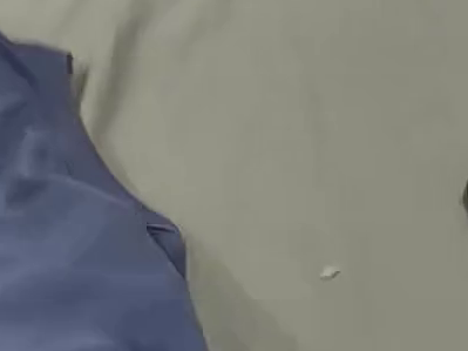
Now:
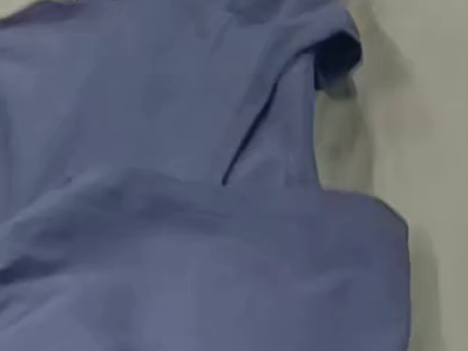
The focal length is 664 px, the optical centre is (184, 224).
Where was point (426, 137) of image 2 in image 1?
[187, 198]
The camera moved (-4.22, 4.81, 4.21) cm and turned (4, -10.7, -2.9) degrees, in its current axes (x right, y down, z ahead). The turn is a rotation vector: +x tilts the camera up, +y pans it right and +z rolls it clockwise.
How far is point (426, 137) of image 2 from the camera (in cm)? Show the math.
In image 1: (187, 198)
Lens distortion: too large to triangulate
Depth by eye: about 27.1 cm
